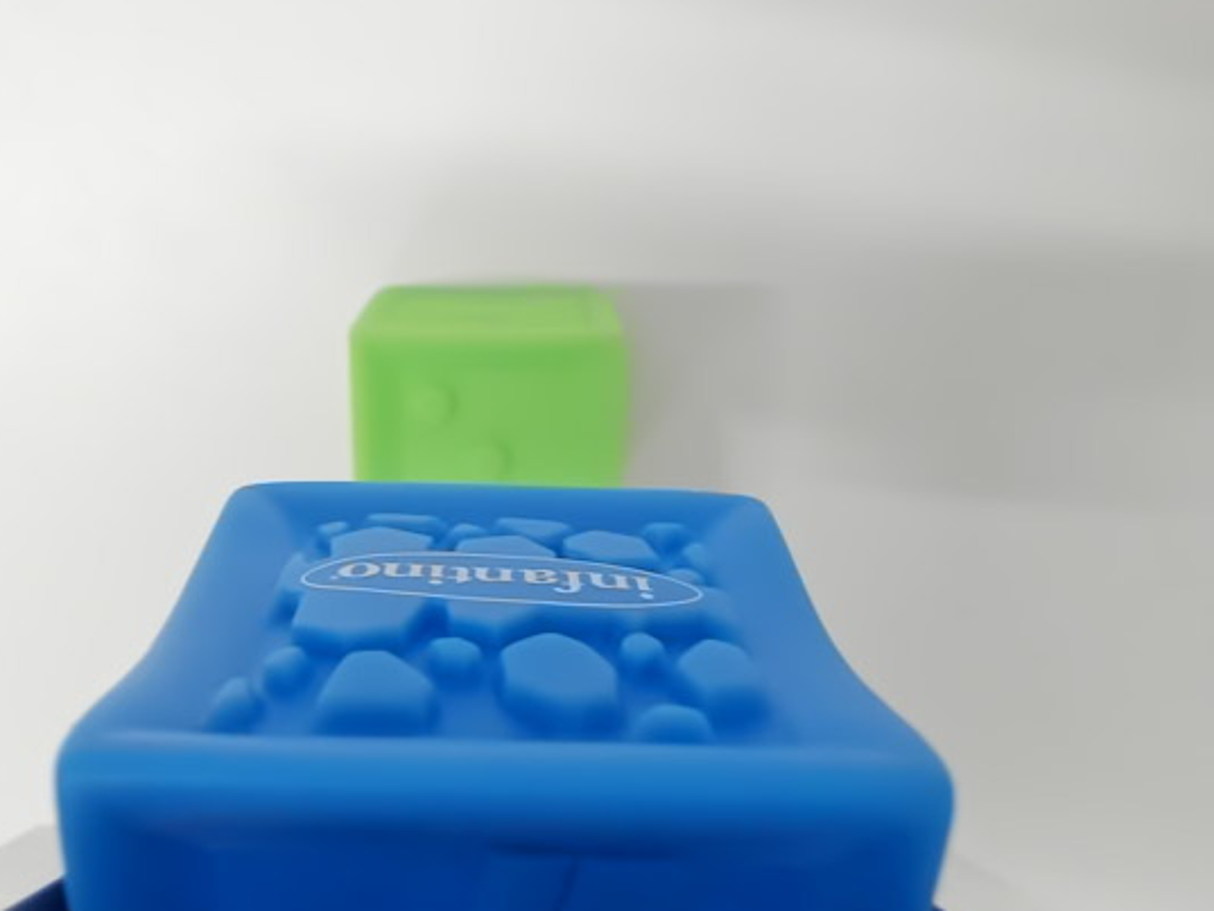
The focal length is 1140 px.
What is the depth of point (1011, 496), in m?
0.279
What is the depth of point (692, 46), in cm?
25.2
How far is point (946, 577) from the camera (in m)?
0.285
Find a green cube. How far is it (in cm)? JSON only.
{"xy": [482, 383], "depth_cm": 22.2}
